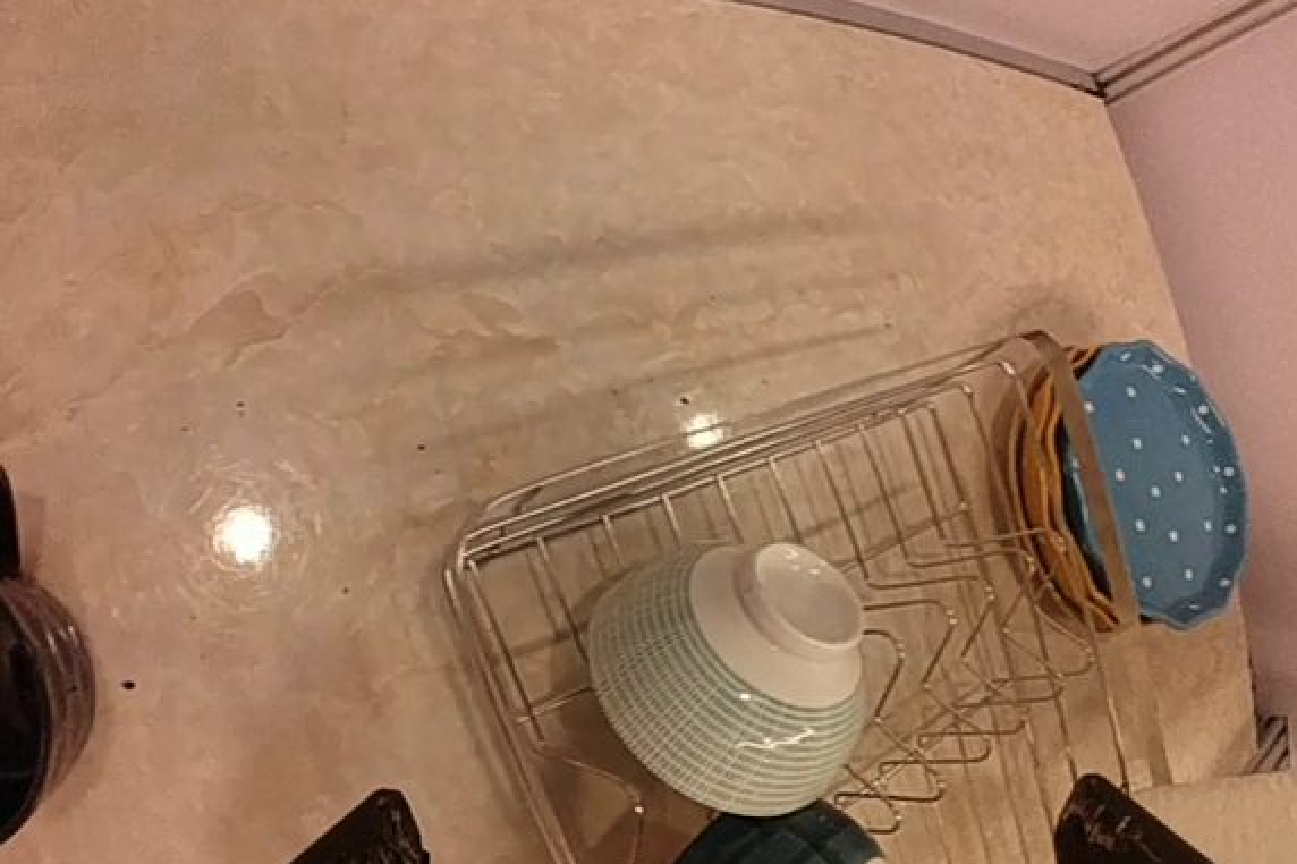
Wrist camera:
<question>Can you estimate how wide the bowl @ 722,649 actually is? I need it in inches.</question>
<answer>3.6 inches</answer>
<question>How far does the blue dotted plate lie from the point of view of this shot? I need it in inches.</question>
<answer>19.9 inches</answer>
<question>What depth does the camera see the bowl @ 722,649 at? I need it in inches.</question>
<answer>9.8 inches</answer>
